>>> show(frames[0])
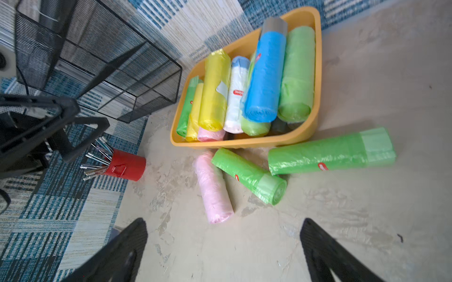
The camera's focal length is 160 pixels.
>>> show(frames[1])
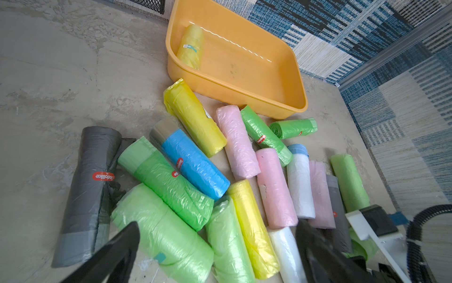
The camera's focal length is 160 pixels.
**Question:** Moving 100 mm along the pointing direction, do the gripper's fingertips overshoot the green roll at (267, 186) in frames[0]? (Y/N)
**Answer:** N

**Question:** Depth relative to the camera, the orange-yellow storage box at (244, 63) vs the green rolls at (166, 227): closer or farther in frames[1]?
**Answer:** farther

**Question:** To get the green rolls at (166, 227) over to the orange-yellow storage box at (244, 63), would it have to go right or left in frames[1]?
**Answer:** right

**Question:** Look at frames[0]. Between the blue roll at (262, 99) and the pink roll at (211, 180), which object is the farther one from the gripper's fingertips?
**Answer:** pink roll

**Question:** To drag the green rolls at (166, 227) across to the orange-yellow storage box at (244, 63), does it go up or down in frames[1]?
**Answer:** up

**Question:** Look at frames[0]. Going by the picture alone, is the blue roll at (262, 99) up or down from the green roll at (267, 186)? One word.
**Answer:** up

